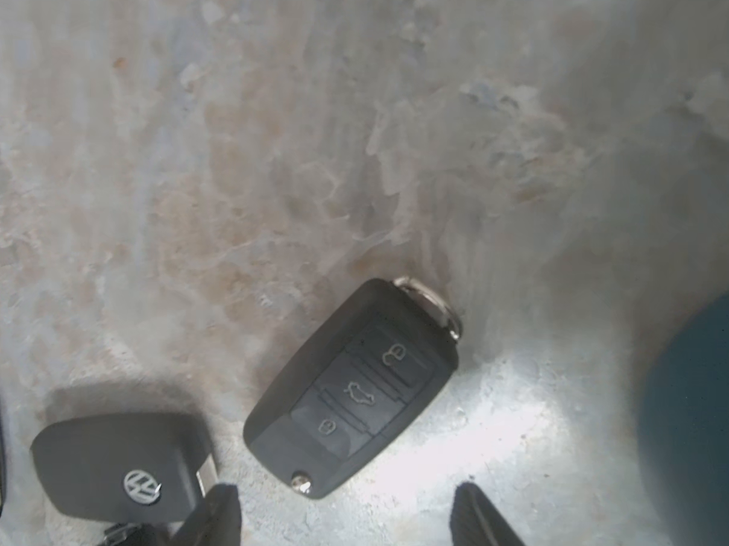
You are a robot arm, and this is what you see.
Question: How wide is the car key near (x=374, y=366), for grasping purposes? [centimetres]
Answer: About 3.5 centimetres across.

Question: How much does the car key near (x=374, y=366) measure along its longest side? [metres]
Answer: I make the car key near (x=374, y=366) about 0.071 metres.

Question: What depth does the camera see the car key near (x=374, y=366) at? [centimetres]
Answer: It's 10.6 centimetres away.

